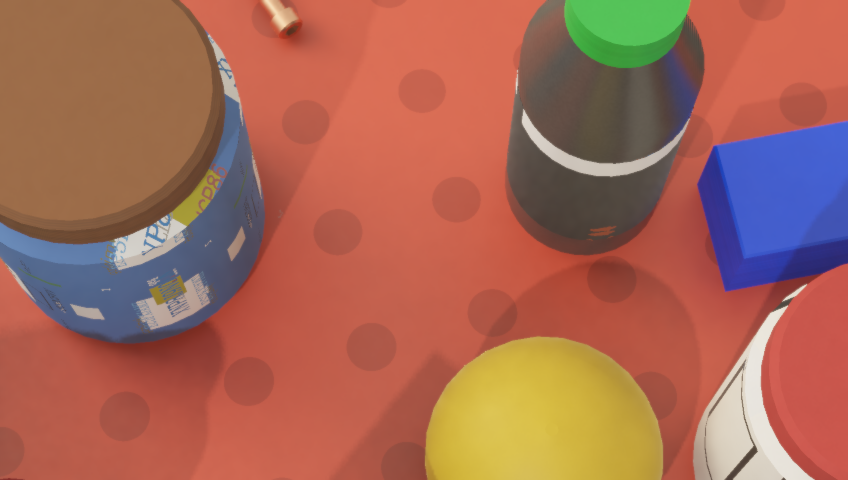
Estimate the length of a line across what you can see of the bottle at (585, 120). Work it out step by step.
Physical span ~ 4.9 cm
Edge pixels: (512, 112), (683, 133)
Span in pixels = sqrt((683 - 512)**2 + (133 - 112)**2) = 172 px
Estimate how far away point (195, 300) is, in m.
0.510
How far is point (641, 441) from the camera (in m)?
0.469
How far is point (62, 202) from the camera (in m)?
0.439
